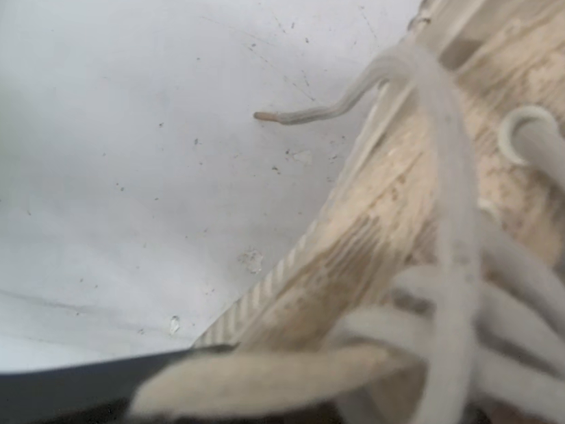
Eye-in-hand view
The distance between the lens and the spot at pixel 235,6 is 21.9 centimeters.
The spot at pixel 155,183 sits 23.8 centimeters from the camera.
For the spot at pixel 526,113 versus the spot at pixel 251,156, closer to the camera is the spot at pixel 526,113.
